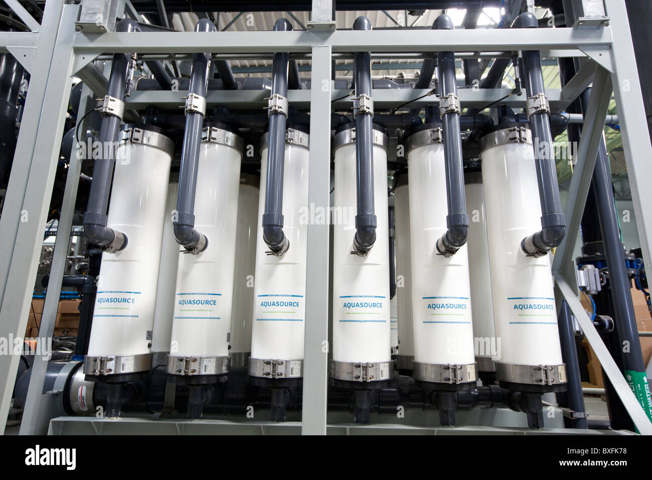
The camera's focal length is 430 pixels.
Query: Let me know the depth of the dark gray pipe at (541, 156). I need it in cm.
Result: About 209.0 cm.
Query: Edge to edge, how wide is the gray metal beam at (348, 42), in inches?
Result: About 3.8 in.
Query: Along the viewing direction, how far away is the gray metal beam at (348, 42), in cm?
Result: About 209.6 cm.
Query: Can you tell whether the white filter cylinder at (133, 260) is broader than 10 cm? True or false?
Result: True.
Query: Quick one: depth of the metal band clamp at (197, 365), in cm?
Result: About 211.4 cm.
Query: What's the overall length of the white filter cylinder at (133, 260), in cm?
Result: About 126.8 cm.
